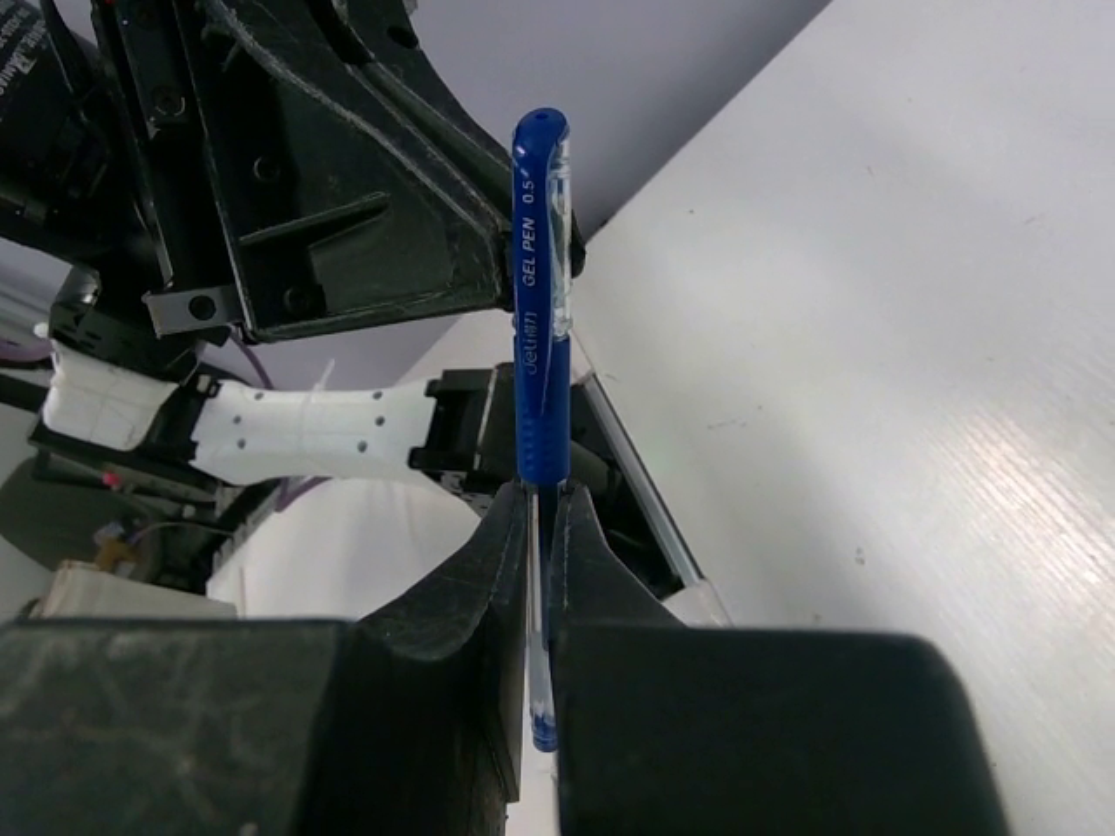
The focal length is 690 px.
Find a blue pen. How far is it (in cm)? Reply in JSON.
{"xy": [540, 148], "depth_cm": 10.3}
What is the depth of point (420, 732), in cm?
5.1
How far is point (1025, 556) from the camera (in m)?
0.32
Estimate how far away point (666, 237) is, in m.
0.57
